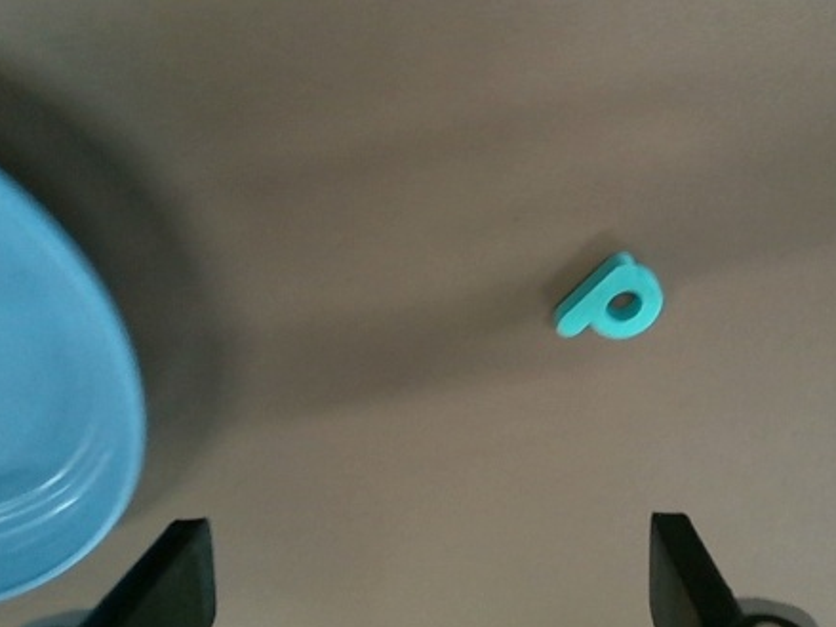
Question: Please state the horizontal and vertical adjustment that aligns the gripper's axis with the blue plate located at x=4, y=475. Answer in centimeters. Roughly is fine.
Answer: 15 centimeters to the left, 2 centimeters down.

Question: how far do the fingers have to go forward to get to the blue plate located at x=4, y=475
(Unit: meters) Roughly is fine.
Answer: 0.08 meters.

